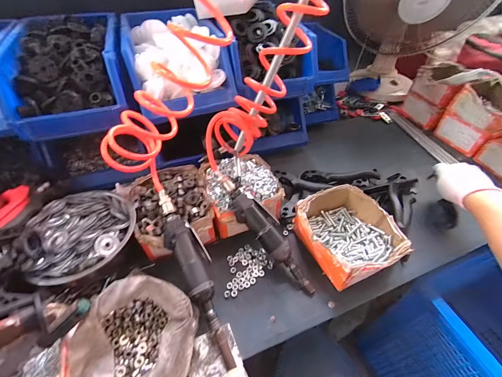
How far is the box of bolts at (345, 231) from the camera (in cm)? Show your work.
Opposite edges: (318, 191), (377, 273)
Actual size across the view ≈ 18.7 cm
Apparent size = √((377 - 318)² + (273 - 191)²) = 101 px
Focal length ≈ 250 px
Distance from the camera = focal length · actual size / apparent size = 250 · 18.7 / 101 = 46.3 cm
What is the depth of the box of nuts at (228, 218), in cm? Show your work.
Opposite edges: (207, 163), (228, 238)
Actual size across the view ≈ 16.5 cm
Apparent size = √((228 - 207)² + (238 - 163)²) = 78 px
Distance from the camera = focal length · actual size / apparent size = 250 · 16.5 / 78 = 52.9 cm
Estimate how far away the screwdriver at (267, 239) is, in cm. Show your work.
Opposite edges: (216, 175), (315, 289)
Actual size across the view ≈ 27.3 cm
Apparent size = √((315 - 216)² + (289 - 175)²) = 151 px
Distance from the camera = focal length · actual size / apparent size = 250 · 27.3 / 151 = 45.2 cm
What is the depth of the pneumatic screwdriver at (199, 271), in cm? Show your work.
Opposite edges: (159, 201), (236, 365)
Actual size across the view ≈ 29.1 cm
Apparent size = √((236 - 159)² + (365 - 201)²) = 181 px
Distance from the camera = focal length · actual size / apparent size = 250 · 29.1 / 181 = 40.2 cm
